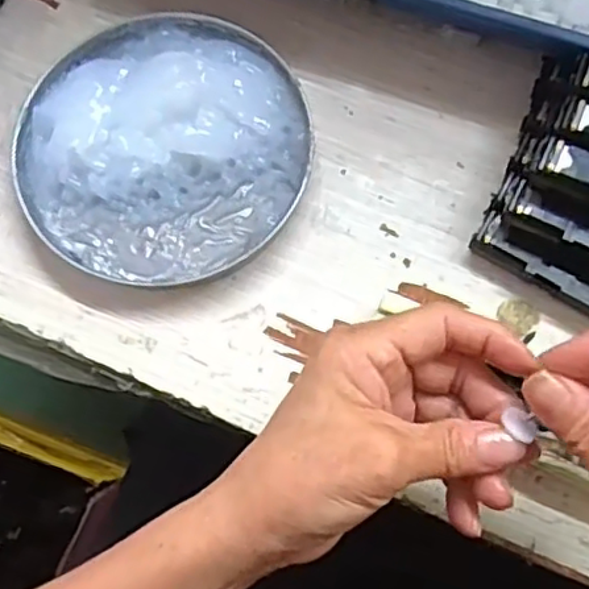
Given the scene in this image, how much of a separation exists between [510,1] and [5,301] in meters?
0.290

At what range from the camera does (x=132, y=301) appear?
37.5 centimetres

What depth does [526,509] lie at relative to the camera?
0.339 metres

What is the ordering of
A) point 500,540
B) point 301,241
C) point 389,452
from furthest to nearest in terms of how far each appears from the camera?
point 301,241
point 500,540
point 389,452

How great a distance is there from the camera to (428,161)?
0.384 m

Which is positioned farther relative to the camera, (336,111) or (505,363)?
(336,111)

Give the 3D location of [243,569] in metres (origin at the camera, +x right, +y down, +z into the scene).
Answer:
(-0.017, 0.094, 0.262)

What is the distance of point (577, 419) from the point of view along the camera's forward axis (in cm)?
24.3

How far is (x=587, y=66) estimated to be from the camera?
0.332 meters

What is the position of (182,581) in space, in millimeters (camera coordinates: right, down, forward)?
(-38, 97, 259)

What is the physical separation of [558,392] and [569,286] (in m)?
0.110

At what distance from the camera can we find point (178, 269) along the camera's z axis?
37.3 centimetres

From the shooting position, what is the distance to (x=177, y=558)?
0.258 meters

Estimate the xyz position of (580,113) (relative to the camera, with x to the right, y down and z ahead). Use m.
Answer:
(0.128, -0.081, 0.326)

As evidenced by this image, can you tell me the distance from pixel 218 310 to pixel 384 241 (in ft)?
0.293

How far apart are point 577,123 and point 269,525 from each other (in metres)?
0.216

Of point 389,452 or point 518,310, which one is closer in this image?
point 389,452

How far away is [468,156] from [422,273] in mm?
68

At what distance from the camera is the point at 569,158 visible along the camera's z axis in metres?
0.320

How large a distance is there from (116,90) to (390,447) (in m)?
0.237

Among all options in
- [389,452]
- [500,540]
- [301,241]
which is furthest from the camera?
[301,241]

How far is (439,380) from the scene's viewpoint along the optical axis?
0.920ft
